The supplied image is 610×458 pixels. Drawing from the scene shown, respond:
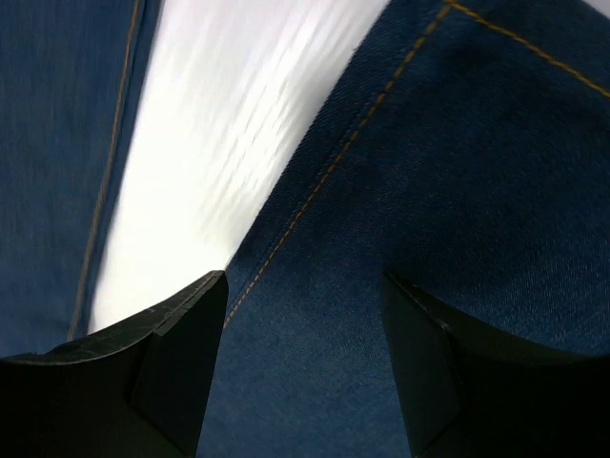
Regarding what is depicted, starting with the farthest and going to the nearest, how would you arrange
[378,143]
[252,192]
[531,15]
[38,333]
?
[38,333] > [252,192] > [378,143] > [531,15]

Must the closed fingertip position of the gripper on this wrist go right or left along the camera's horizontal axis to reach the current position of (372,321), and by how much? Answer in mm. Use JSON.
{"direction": "right", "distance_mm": 29}

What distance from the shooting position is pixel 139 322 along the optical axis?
9.2cm

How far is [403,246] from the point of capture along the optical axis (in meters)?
0.14

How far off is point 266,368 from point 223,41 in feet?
0.48

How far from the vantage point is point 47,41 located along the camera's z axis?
0.442ft

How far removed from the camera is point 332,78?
0.389ft

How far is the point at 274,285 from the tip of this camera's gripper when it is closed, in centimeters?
1.6

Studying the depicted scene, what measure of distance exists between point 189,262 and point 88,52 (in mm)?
91

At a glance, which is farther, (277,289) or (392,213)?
(277,289)

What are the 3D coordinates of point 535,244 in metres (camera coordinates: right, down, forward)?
(0.078, 0.006, 0.124)

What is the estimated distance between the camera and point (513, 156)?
0.11 metres

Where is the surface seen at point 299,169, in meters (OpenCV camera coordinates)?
(-0.001, -0.020, 0.132)

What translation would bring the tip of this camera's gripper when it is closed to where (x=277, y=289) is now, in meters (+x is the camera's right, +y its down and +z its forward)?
(-0.010, 0.006, 0.011)

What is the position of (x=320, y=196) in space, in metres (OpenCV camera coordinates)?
(0.007, -0.011, 0.135)

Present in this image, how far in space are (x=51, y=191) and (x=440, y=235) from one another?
166 mm

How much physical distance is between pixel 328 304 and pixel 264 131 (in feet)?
0.24

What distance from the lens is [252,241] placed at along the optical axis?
0.15 m

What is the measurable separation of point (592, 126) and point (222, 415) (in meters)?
0.22

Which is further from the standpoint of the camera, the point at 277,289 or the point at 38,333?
the point at 38,333

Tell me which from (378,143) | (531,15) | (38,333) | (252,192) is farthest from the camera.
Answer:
(38,333)

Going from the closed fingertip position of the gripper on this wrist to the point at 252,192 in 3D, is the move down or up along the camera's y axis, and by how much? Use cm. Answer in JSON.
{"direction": "up", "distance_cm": 3.4}

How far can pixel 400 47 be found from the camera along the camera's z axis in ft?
0.35

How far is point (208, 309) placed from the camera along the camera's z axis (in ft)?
0.41

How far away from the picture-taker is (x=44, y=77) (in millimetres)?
142

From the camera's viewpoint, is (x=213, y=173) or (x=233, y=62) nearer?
(x=233, y=62)

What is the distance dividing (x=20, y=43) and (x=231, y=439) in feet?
0.73
